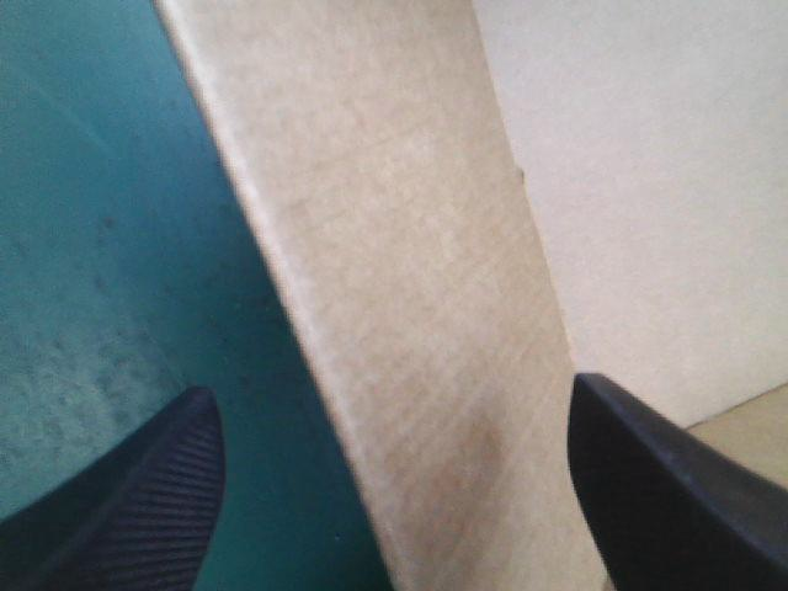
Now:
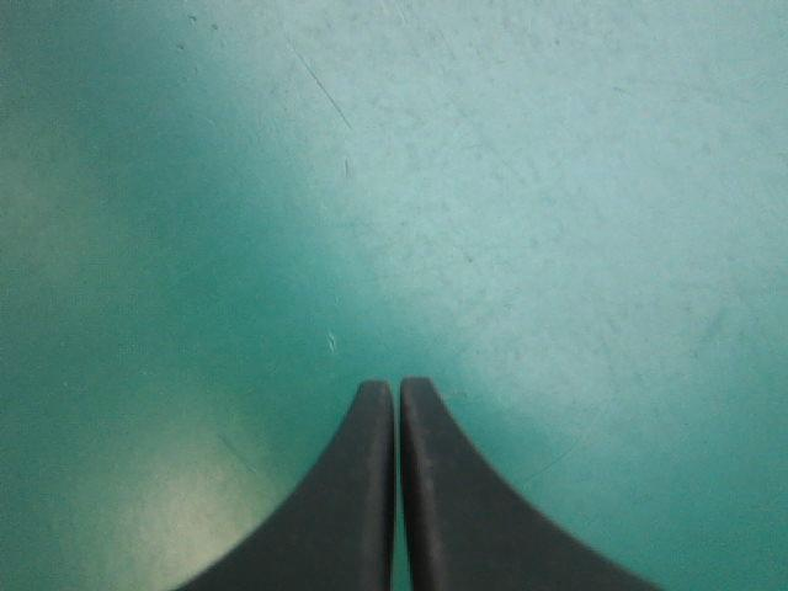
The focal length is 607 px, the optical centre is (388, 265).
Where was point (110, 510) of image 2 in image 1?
out of view
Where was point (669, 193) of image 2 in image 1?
out of view
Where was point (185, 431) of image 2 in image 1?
out of view
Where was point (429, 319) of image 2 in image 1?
out of view
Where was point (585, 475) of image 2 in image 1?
out of view
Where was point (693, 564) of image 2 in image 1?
out of view
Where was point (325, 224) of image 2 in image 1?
out of view
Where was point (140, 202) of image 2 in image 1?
out of view
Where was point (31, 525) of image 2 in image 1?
out of view
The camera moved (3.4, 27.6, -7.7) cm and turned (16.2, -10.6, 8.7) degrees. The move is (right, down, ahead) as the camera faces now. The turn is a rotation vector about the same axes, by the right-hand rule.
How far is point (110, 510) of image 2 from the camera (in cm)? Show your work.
In image 1: out of view, so can't triangulate
Depth by eye ≈ 24.0 cm
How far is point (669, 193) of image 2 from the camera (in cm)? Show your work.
In image 1: out of view, so can't triangulate
Depth by eye ≈ 24.2 cm
